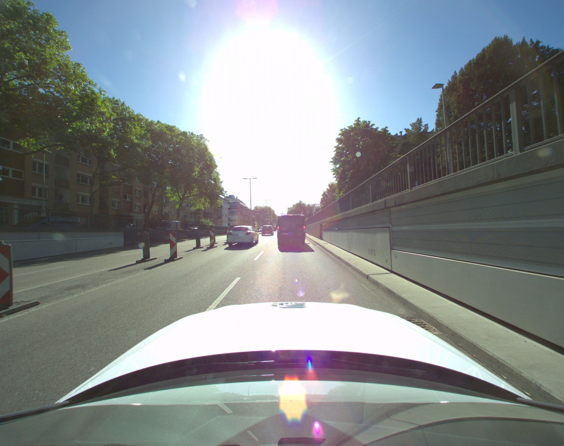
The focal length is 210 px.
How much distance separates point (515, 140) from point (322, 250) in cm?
953

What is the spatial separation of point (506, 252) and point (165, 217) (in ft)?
169

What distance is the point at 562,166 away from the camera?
2102 millimetres

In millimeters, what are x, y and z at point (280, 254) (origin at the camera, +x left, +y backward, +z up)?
(257, -10639, -1607)

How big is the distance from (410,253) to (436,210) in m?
1.22

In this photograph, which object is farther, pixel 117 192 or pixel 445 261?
pixel 117 192

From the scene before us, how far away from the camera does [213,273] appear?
21.7ft

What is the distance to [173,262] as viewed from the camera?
859 centimetres

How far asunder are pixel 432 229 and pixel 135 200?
45269mm

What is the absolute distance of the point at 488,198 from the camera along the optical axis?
114 inches

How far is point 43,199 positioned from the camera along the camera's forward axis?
23883 mm

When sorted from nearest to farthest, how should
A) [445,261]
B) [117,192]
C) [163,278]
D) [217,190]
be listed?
[445,261] < [163,278] < [117,192] < [217,190]

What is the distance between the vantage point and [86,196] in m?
29.0

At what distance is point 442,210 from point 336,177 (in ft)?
89.8

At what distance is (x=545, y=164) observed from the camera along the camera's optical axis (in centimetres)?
214

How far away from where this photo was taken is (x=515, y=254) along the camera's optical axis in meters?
2.60

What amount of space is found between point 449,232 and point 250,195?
30445 mm

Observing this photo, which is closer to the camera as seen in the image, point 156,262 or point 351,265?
point 351,265

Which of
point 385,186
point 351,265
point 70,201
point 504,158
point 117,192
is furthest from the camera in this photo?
point 117,192

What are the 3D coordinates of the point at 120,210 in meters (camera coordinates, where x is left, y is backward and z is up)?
(27.04, -34.42, 1.77)

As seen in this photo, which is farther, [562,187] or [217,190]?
[217,190]

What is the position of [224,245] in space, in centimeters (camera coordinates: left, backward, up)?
(449, -1535, -171)

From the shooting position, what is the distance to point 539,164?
2199 mm
